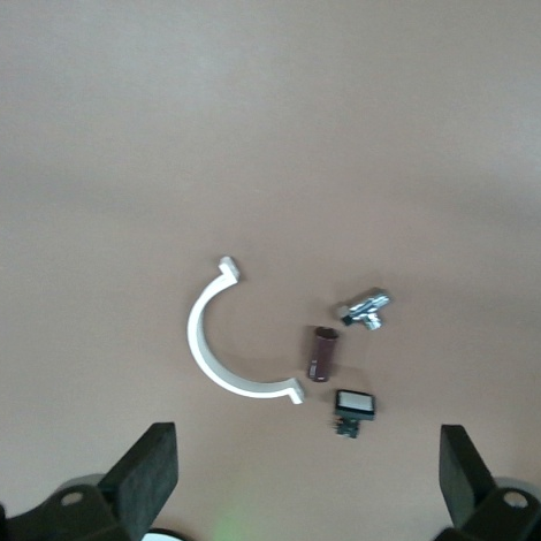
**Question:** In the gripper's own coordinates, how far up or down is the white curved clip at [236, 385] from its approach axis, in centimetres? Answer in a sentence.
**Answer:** For the arm to point straight at the white curved clip at [236, 385], its up/down shift in the gripper's frame is 9.9 centimetres down.

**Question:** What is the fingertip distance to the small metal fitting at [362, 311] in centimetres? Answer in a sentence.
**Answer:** From the end effector fingertips to the small metal fitting at [362, 311] it is 35.1 centimetres.

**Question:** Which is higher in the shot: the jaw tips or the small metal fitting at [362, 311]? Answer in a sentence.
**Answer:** The small metal fitting at [362, 311] is higher in the shot.

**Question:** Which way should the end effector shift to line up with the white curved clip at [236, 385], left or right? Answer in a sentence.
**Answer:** The white curved clip at [236, 385] lies to the gripper's left.

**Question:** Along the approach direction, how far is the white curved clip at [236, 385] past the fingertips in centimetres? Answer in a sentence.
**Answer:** In the gripper's forward direction, the gap from the tips to the white curved clip at [236, 385] measures 37.7 centimetres.

